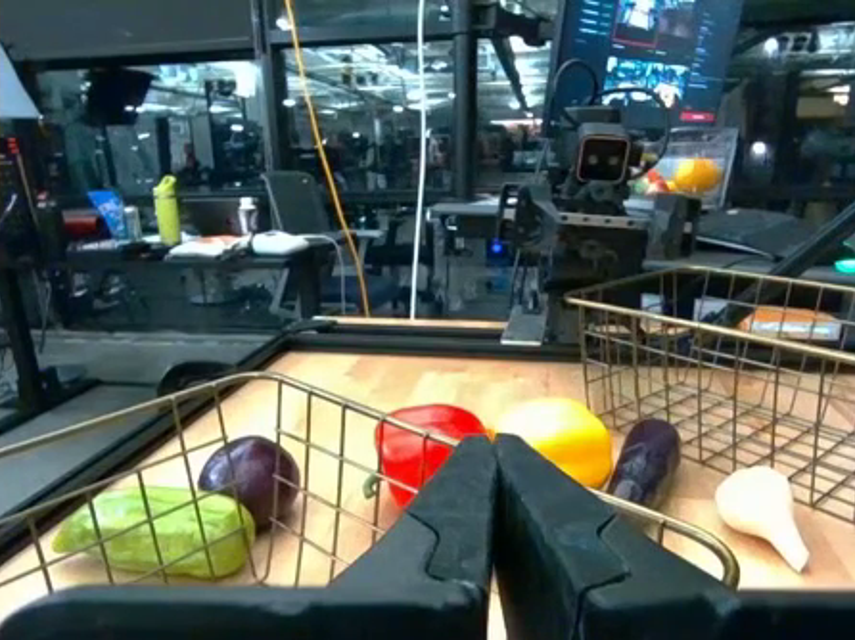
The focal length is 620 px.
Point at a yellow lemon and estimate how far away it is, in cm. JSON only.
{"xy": [554, 422], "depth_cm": 44.4}
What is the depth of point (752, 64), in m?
3.221
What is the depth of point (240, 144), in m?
3.439
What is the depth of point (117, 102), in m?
3.233
